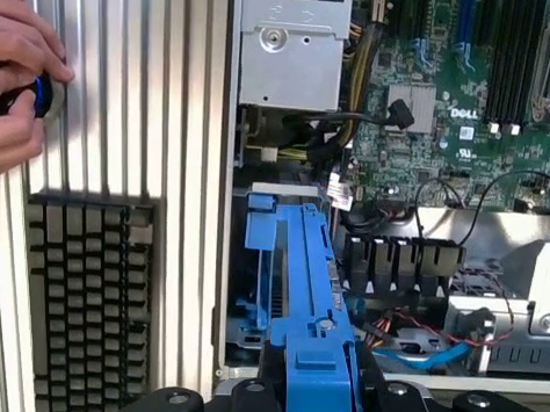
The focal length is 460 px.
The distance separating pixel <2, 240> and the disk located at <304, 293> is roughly 17.3 in.
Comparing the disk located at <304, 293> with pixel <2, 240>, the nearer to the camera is the disk located at <304, 293>.
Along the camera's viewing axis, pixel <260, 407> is 3.8 in out.
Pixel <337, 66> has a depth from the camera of 11.3 in.
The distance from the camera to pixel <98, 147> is 18.3 in.
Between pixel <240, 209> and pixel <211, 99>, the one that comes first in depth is pixel <240, 209>.
